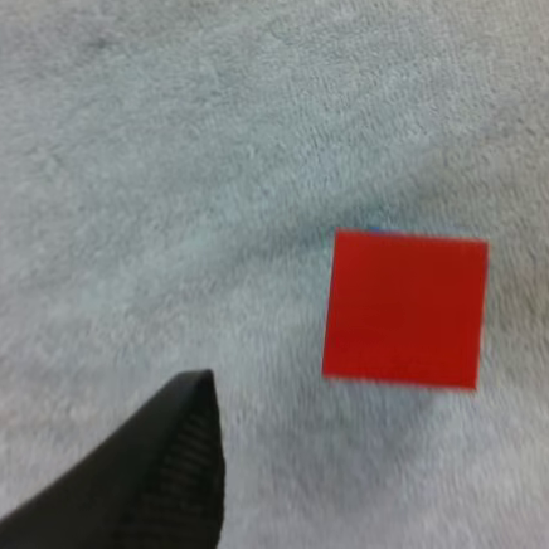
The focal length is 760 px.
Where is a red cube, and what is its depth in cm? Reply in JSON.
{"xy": [407, 294], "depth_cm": 19.9}
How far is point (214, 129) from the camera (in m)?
0.290
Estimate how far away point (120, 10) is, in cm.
29.9
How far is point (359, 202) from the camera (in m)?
0.280
